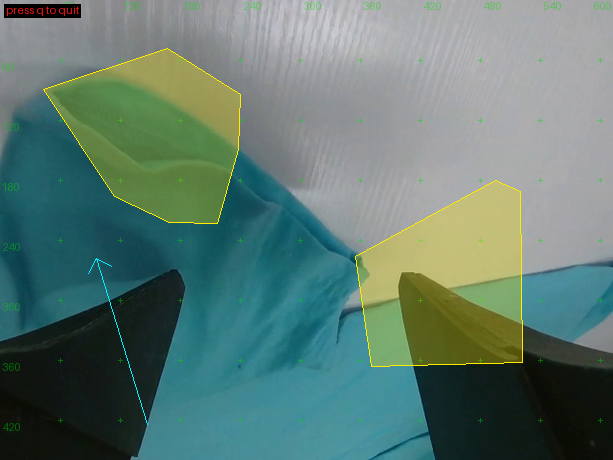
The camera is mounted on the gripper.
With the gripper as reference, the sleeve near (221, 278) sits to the left.
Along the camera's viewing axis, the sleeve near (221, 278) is 0.17m out.
